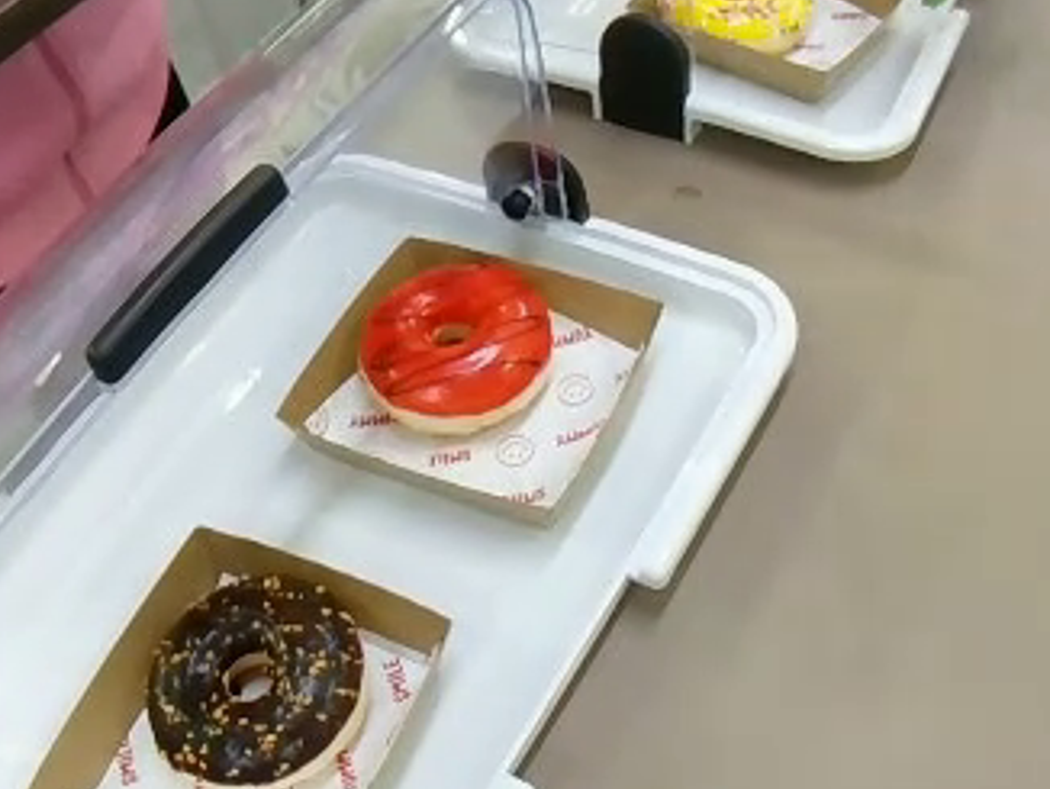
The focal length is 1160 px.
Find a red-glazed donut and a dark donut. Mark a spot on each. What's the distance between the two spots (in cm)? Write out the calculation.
Red-glazed donut: pixel (458, 342), depth ~ 54.1 cm
Dark donut: pixel (265, 626), depth ~ 47.1 cm
Difference across the image ~ 15.0 cm
Depth difference = 54.1 - 47.1 = 7.0 cm
Distance = sqrt(difference across the image**2 + depth difference**2) = sqrt(15.0**2 + 7.0**2) = 16.6 cm
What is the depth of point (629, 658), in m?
0.480
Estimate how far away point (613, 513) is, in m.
0.506
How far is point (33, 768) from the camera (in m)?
0.484
